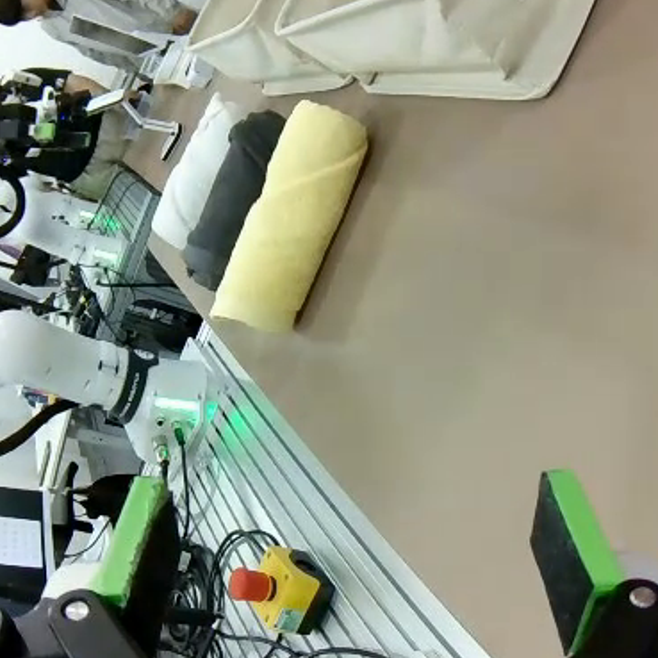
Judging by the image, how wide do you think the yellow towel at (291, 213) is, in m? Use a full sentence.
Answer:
The real width of the yellow towel at (291, 213) is roughly 0.080 meters.
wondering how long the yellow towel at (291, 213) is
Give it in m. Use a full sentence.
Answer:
Measured end to end, the yellow towel at (291, 213) is approximately 0.209 meters.
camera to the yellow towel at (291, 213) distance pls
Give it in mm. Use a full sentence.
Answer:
The yellow towel at (291, 213) appears at a camera distance of 565 millimeters.
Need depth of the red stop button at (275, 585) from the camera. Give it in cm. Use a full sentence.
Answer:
The camera sees the red stop button at (275, 585) at a depth of 66.5 centimeters.
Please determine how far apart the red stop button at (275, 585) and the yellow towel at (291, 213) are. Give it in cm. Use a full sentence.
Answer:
Between the red stop button at (275, 585) and the yellow towel at (291, 213), the distance is 40.0 centimeters.
